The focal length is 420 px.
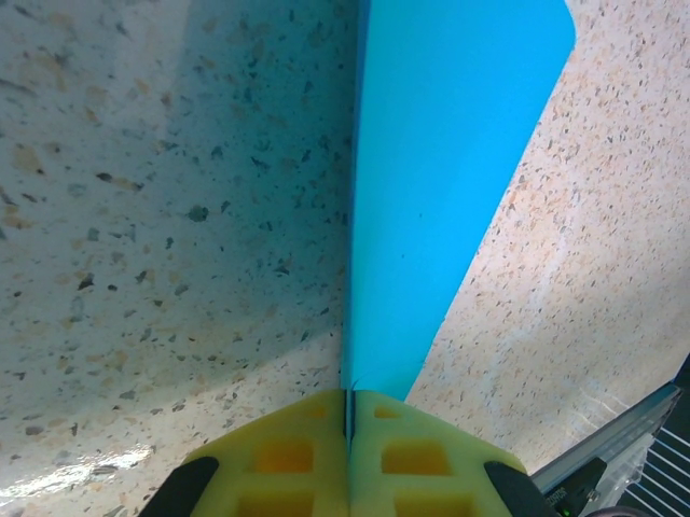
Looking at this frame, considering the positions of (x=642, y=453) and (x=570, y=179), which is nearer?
(x=570, y=179)

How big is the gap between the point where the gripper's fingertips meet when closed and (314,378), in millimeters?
29

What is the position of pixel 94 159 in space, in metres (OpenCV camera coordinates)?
(-0.041, -0.016, 0.068)

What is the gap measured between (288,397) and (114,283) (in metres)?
0.059

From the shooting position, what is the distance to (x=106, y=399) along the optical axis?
0.086 metres

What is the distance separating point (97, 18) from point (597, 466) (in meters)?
0.477

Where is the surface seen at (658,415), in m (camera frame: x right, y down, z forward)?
(0.367, 0.184, 0.486)

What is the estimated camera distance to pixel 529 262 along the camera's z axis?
0.166 metres

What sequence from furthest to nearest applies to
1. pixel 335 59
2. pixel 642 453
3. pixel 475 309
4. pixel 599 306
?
pixel 642 453
pixel 599 306
pixel 475 309
pixel 335 59

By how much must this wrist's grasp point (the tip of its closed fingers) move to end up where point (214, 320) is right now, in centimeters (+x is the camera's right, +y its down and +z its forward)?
(-3.0, -2.0, 0.0)

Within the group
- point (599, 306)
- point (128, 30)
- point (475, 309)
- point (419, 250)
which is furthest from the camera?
point (599, 306)

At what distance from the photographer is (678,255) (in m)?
0.285

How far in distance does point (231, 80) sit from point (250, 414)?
0.270 ft

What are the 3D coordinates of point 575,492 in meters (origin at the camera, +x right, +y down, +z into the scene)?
(0.197, 0.201, 0.355)

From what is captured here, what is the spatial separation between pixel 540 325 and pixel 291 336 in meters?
0.139

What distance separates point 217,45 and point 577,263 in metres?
0.182

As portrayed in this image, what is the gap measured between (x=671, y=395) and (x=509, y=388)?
0.429 m

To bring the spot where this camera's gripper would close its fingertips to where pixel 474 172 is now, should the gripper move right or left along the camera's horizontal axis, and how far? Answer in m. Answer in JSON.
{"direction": "right", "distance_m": 0.035}

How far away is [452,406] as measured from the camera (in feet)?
0.585

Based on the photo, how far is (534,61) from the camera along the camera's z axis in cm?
11.4

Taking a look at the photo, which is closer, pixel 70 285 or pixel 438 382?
pixel 70 285

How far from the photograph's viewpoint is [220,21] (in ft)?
0.230

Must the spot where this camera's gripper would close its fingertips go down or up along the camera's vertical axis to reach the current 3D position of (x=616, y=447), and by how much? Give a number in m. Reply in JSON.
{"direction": "down", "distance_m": 0.157}

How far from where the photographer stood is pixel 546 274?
0.179m

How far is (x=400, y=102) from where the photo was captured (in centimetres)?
9.2

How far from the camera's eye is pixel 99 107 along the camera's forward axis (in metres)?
0.065

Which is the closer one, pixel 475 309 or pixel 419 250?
pixel 419 250
